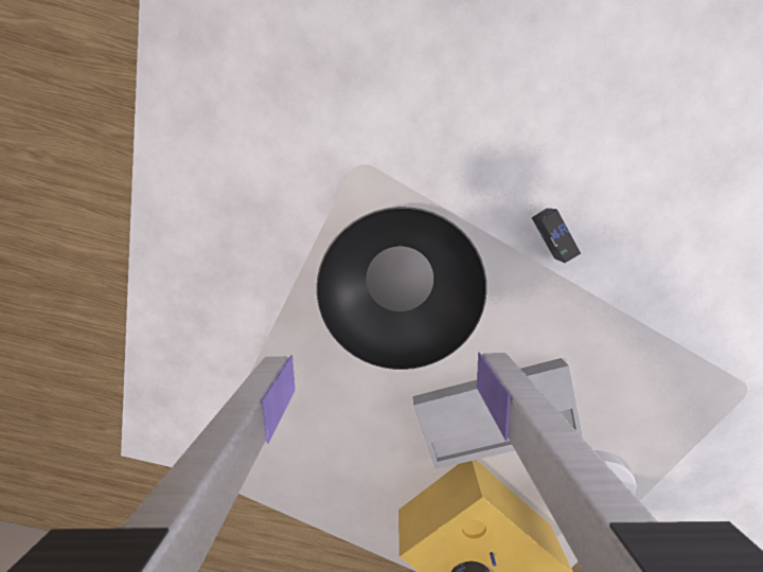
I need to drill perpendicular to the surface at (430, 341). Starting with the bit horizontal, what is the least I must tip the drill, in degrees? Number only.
37
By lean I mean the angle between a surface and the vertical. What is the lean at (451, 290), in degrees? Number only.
51
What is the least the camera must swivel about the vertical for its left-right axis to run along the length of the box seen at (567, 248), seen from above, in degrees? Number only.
55
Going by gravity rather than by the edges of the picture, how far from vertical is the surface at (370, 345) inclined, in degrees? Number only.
32
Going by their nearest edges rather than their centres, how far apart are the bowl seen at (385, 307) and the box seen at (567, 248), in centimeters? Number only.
7
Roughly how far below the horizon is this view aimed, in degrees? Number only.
74
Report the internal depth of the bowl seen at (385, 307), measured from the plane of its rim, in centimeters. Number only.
5
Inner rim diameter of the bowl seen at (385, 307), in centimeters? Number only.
15
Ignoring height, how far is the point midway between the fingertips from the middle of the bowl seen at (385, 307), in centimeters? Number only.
2
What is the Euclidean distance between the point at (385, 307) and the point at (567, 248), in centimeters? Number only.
19
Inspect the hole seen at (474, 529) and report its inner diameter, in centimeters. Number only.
3
